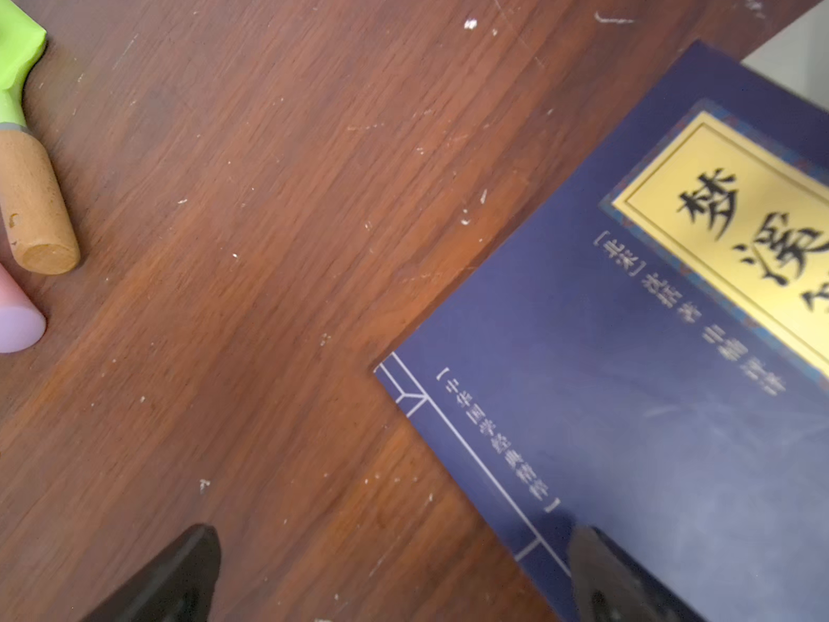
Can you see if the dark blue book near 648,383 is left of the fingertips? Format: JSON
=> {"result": false}
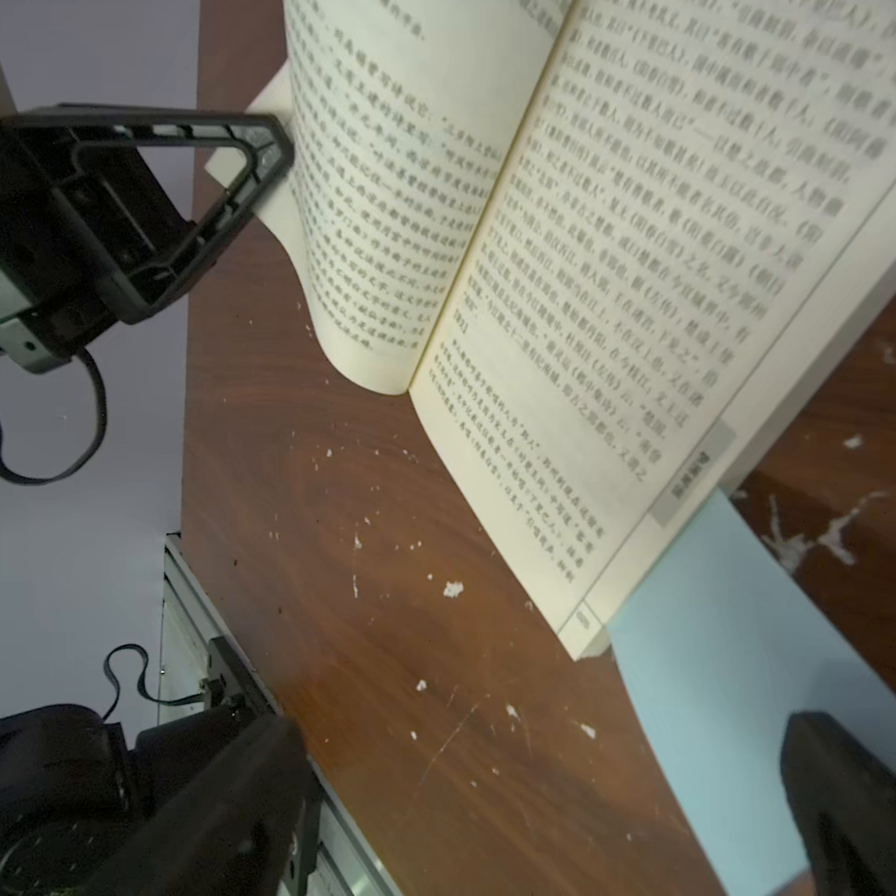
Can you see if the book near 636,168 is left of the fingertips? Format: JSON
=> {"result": false}
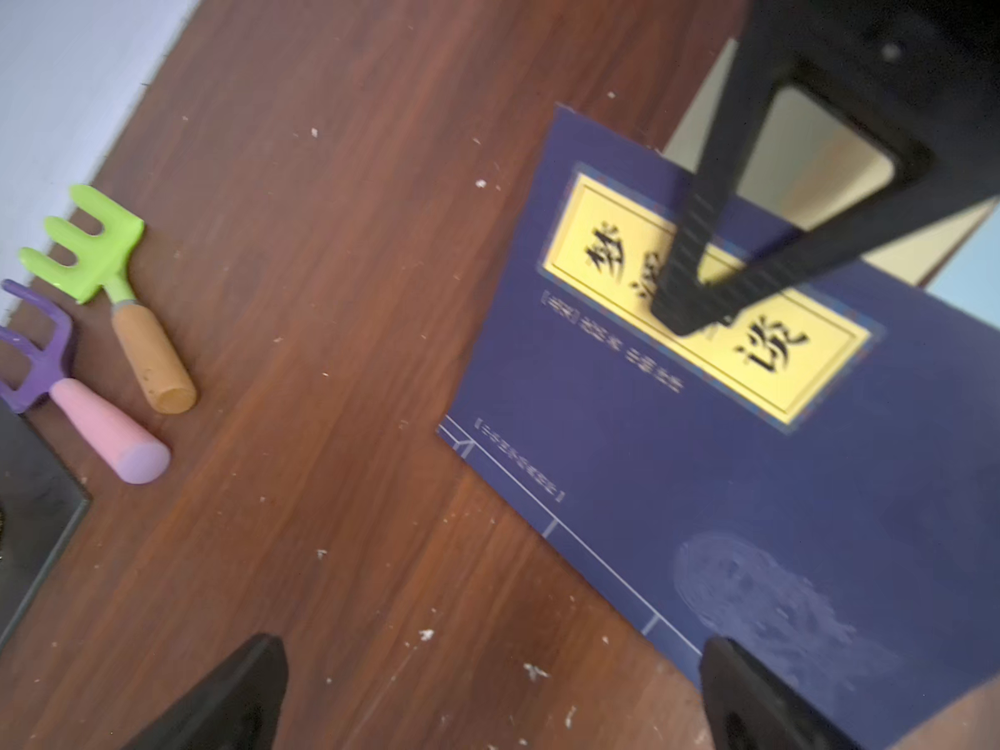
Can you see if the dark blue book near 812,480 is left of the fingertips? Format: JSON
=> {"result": false}
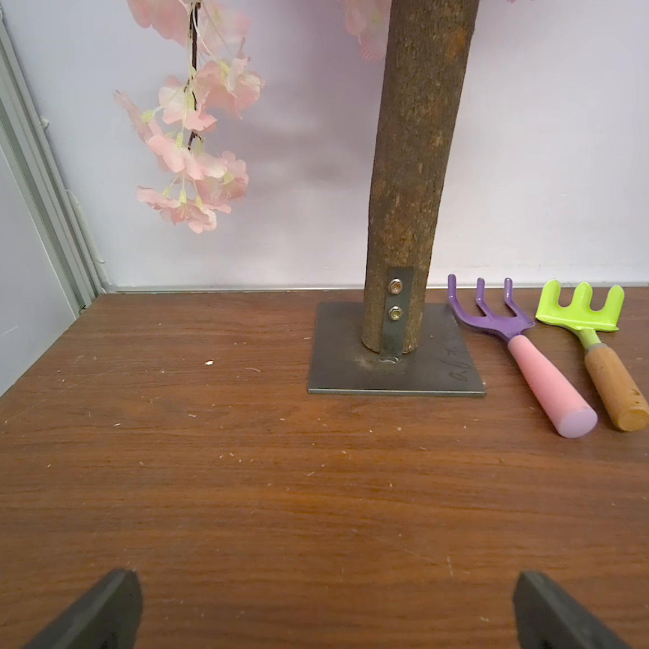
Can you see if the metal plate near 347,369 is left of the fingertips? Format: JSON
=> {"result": false}
